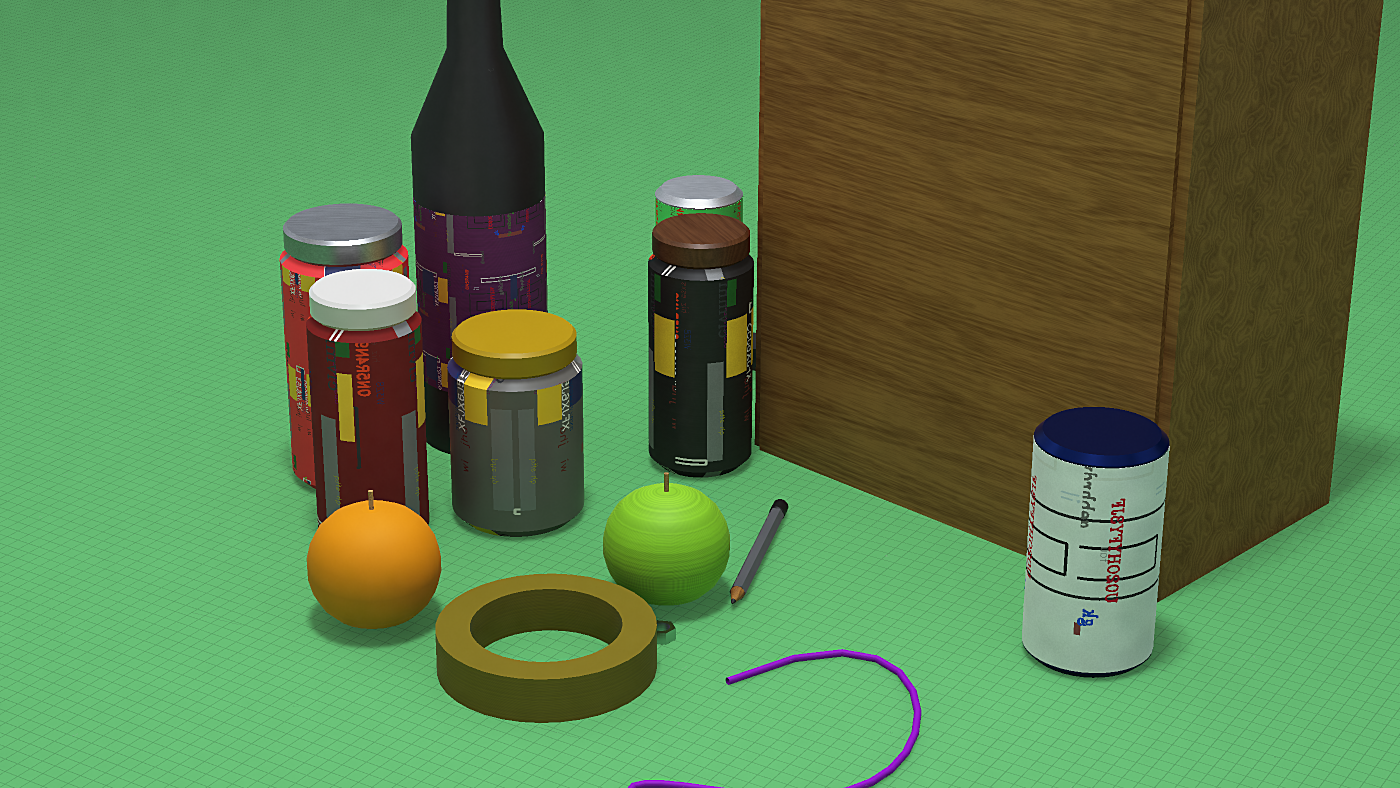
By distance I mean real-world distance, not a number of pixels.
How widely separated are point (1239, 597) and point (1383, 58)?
105.1cm

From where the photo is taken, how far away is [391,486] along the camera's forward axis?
1442 millimetres

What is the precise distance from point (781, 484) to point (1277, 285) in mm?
308

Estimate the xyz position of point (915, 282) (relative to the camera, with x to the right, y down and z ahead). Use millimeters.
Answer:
(117, -61, 1458)

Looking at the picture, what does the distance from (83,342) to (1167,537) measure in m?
0.731

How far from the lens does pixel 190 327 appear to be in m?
1.756

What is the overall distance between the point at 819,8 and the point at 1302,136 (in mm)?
266

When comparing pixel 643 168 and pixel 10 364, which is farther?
pixel 643 168

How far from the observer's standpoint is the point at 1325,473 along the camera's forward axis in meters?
1.508

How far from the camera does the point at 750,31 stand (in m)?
2.407

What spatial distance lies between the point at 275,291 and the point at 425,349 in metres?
0.285

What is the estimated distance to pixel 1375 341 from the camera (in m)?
1.743

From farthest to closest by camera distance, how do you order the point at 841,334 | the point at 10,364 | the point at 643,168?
1. the point at 643,168
2. the point at 10,364
3. the point at 841,334

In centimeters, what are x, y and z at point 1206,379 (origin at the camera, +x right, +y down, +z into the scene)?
(26.1, -0.7, 138.2)

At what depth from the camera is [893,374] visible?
149.0 cm

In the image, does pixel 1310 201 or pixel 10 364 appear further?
pixel 10 364

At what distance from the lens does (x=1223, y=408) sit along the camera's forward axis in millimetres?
1404

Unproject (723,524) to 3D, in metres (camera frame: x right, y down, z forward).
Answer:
(0.012, 0.068, 1.392)

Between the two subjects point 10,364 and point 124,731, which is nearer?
point 124,731

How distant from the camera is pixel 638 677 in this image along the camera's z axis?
1314mm

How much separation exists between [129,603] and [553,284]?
504mm

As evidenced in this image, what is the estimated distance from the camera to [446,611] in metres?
1.348

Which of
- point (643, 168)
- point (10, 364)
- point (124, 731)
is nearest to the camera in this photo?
point (124, 731)
